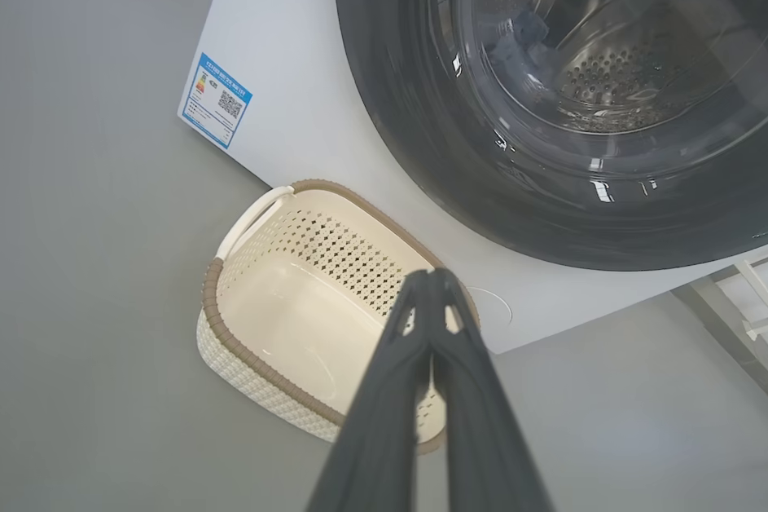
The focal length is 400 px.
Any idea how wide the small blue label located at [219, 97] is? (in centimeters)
Probably around 6.8 centimeters.

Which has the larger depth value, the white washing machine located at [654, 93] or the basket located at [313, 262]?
The basket is more distant.

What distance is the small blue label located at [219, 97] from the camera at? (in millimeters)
I'd say 440 millimeters.

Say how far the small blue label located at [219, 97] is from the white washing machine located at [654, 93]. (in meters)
0.451 meters

